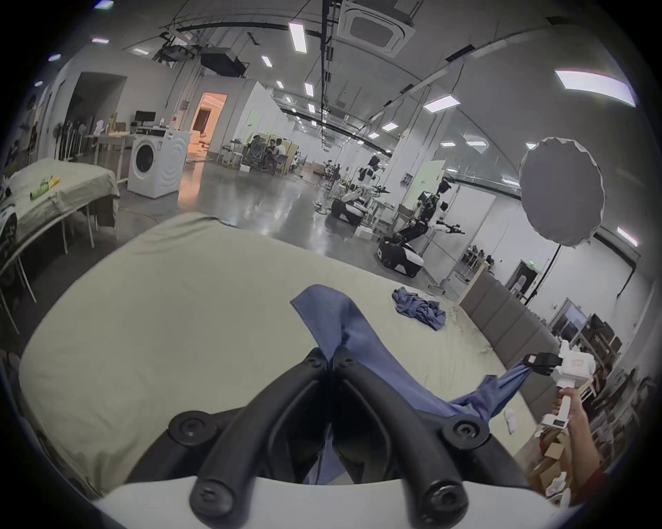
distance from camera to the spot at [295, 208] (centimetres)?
368.9 cm
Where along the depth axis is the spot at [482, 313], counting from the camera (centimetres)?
109.5 cm
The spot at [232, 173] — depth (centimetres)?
449.3 cm
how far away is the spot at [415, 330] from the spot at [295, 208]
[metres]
3.392 m
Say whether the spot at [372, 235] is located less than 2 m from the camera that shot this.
No
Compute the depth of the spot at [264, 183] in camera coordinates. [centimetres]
458.7 cm
